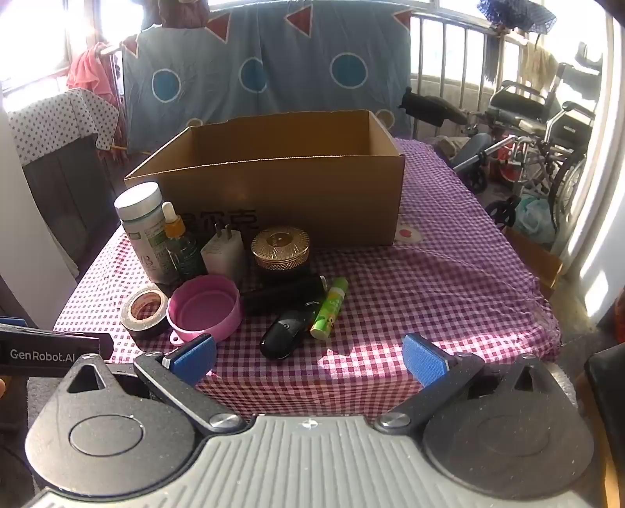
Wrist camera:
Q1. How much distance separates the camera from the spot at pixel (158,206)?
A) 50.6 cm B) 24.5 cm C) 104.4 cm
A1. B

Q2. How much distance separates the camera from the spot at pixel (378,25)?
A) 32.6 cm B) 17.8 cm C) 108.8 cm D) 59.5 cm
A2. C

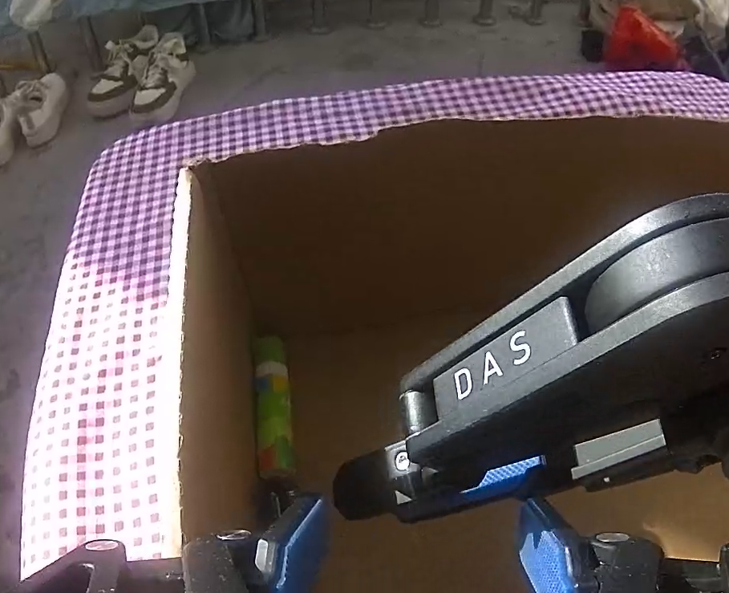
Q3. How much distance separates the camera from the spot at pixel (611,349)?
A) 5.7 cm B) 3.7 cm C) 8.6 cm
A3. C

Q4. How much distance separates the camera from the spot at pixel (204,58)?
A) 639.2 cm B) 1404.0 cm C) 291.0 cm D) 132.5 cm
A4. D

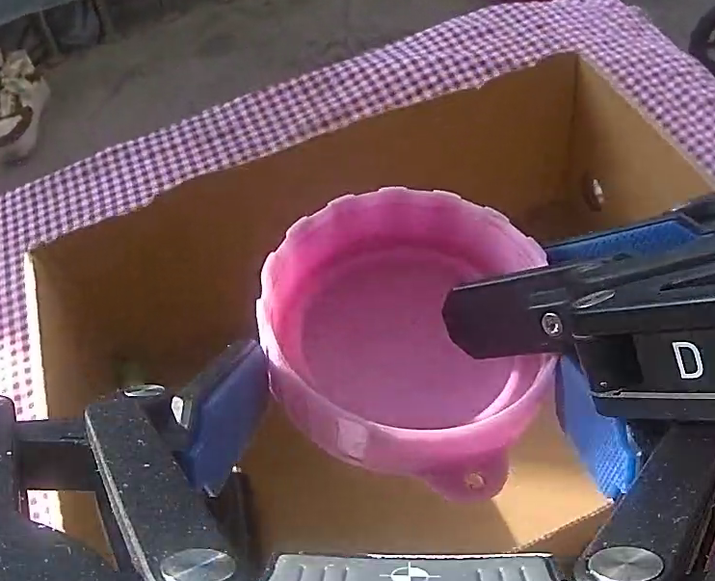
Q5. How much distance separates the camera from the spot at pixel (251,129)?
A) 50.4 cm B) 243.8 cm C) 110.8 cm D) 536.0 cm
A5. A

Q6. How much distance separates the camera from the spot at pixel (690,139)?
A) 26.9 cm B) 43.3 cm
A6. B

